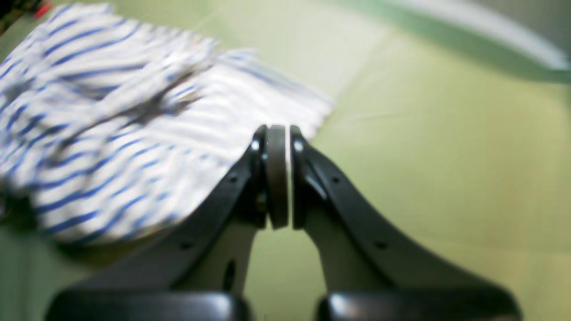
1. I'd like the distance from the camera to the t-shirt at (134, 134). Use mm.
About 244 mm.
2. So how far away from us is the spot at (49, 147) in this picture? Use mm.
About 205 mm.
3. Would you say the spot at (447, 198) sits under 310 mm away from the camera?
Yes.
